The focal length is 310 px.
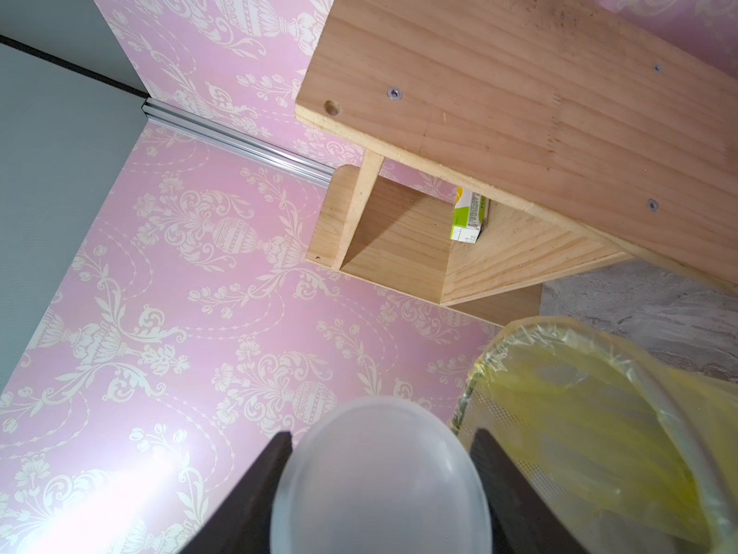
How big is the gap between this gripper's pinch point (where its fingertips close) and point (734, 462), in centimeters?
14.8

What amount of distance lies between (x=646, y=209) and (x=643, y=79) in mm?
116

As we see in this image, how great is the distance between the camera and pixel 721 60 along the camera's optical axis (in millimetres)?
344

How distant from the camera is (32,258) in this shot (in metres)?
0.652

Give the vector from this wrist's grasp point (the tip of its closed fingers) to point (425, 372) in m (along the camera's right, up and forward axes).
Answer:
(0.136, -0.165, 0.655)

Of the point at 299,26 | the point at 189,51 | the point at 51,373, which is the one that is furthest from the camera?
the point at 51,373

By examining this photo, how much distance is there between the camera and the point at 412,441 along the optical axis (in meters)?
0.084

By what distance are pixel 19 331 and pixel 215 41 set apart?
0.634 metres

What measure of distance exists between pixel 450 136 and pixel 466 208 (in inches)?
11.73

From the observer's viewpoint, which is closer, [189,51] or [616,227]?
[616,227]

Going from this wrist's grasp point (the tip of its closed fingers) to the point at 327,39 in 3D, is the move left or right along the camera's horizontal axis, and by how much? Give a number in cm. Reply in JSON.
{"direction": "left", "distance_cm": 3.1}

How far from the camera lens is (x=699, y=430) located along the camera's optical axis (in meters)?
0.129

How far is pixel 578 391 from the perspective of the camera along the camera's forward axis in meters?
0.265

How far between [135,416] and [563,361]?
2.434 feet

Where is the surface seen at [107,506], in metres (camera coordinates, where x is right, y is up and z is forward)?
(-0.476, -0.389, 0.585)

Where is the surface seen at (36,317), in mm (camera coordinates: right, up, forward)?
(-652, -74, 629)

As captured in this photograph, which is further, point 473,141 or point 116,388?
point 116,388

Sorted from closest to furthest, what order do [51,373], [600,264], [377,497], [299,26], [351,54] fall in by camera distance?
[377,497]
[351,54]
[600,264]
[299,26]
[51,373]

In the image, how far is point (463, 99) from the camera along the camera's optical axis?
0.220 meters

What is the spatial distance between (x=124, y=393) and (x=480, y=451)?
76.1 cm

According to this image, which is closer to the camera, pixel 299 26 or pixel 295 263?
pixel 299 26

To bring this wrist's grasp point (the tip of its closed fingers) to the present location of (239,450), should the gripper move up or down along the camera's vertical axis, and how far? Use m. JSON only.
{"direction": "down", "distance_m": 0.279}

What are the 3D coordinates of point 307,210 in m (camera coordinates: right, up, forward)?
(-0.152, 0.155, 0.777)

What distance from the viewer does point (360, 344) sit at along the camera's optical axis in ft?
2.412

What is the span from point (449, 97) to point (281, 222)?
0.603 meters

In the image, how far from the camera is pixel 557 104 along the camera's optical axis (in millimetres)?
236

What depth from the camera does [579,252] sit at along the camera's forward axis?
0.287 meters
